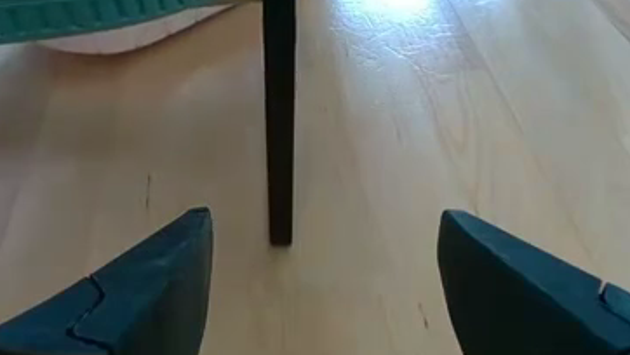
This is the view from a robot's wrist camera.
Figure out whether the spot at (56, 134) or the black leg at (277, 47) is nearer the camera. The black leg at (277, 47)
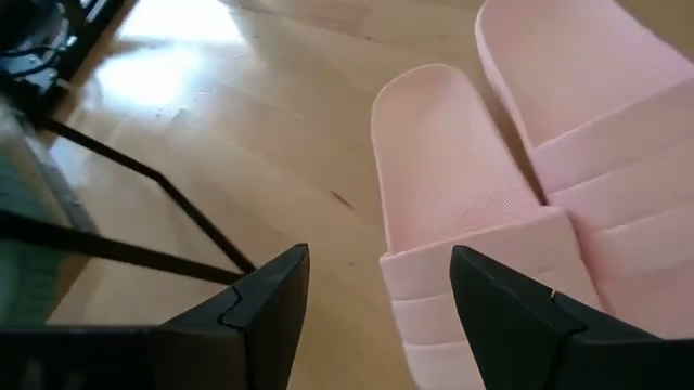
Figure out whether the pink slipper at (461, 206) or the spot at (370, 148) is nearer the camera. The pink slipper at (461, 206)
